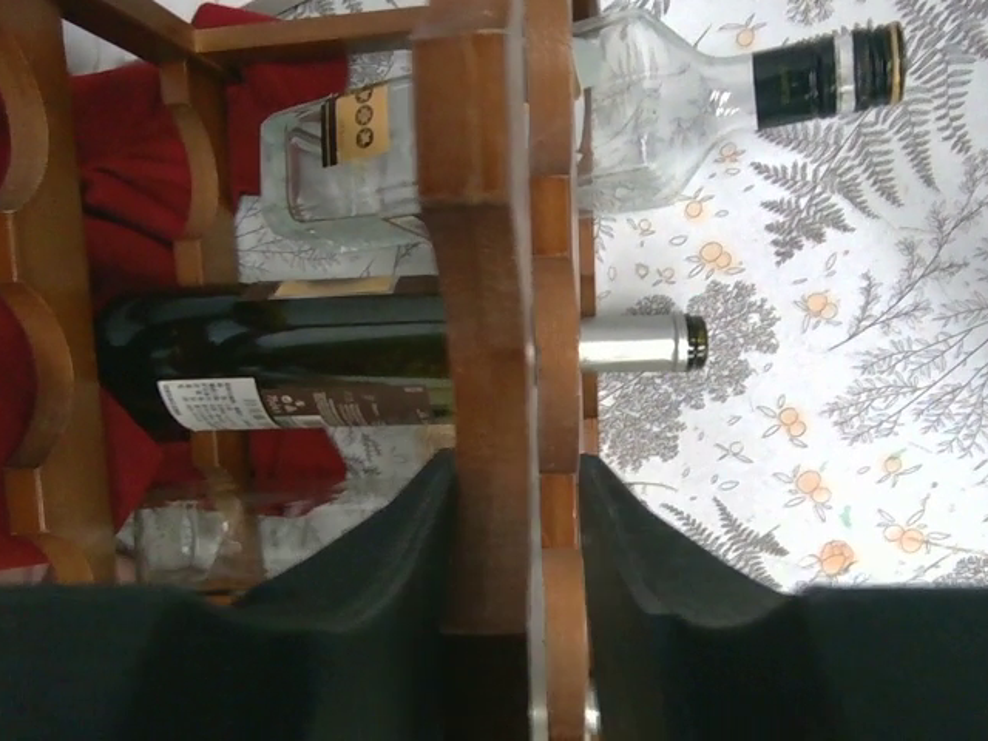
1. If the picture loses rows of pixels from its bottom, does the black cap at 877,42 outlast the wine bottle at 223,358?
yes
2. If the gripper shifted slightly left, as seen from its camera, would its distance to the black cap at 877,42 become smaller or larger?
larger
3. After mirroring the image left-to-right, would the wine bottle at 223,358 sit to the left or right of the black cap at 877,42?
right
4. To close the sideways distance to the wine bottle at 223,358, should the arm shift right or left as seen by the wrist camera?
left
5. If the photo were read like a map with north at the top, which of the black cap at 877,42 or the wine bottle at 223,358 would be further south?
the wine bottle
